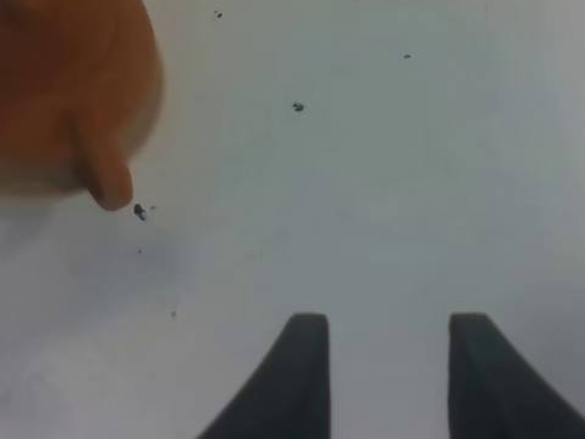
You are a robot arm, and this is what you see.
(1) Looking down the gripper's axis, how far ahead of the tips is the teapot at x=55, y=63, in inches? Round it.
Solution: 5in
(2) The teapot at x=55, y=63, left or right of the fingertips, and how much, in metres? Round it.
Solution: left 0.11m
